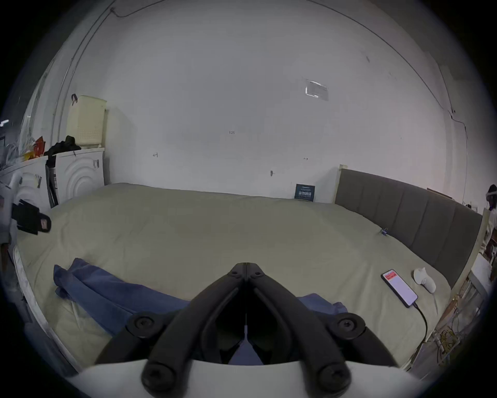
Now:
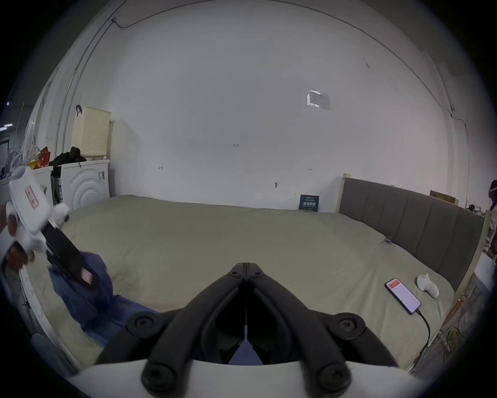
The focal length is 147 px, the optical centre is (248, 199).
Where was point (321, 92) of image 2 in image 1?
[320, 83]
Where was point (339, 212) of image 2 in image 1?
[335, 202]
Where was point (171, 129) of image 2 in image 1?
[166, 116]
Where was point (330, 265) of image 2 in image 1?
[325, 254]
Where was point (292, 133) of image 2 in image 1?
[289, 121]
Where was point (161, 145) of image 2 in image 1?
[156, 132]
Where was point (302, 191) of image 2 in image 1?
[297, 180]
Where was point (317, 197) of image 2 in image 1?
[313, 187]
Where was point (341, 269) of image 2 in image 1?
[337, 259]
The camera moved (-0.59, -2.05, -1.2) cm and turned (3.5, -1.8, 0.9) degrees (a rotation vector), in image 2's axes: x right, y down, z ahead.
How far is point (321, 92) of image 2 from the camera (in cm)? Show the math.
Same point in image 1: (320, 83)
Lens distortion: too large to triangulate
Estimated depth ≈ 97.1 cm
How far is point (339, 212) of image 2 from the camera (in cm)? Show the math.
Same point in image 1: (335, 202)
Lens distortion: too large to triangulate
Estimated depth ≈ 108.8 cm
